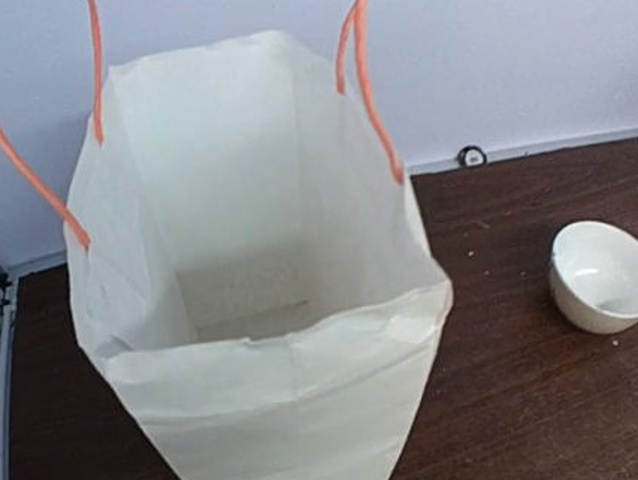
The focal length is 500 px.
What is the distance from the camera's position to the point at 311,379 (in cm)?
16.3

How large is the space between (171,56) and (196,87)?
26 millimetres

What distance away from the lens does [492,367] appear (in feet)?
1.385

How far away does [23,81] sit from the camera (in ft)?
1.354

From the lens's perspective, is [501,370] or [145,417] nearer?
[145,417]

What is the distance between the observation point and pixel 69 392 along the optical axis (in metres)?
0.413

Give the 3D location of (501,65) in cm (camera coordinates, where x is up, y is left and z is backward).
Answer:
(21.9, -22.5, -57.3)

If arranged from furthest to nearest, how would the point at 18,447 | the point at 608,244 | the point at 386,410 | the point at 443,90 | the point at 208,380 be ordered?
the point at 443,90, the point at 608,244, the point at 18,447, the point at 386,410, the point at 208,380

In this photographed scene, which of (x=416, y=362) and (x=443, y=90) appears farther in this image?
(x=443, y=90)

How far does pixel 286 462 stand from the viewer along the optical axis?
0.706ft

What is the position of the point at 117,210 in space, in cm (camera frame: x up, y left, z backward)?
(1.7, 10.4, -24.6)

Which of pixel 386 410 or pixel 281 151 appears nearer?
pixel 386 410

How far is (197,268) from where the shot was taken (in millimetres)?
398

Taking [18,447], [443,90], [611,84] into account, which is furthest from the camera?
[611,84]

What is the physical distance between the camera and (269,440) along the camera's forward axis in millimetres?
190

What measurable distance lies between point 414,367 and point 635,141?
0.701m

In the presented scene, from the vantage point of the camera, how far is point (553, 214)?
557 mm

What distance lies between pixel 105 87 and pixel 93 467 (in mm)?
304

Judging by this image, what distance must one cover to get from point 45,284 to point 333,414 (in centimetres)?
44.7

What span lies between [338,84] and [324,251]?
14.8 centimetres

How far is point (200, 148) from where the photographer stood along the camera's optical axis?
32.4 cm

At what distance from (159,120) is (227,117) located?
1.73 inches

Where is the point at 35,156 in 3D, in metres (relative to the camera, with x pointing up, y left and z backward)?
(0.094, 0.297, -0.469)
